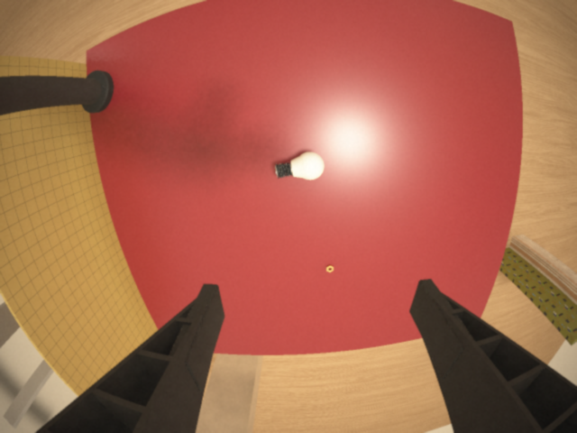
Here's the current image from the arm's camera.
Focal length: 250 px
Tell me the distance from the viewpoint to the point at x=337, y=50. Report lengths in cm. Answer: Looks like 34.0 centimeters.
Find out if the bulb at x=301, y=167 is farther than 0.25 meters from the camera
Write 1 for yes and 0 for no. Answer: 1
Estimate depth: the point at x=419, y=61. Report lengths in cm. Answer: Depth: 33.5 centimeters.
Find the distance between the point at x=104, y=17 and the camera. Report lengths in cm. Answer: Close to 87.5 centimeters.
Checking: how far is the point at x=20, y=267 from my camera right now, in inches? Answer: It's about 10.1 inches away.
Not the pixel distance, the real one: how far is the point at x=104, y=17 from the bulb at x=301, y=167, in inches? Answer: About 67.0 inches, straight-line.
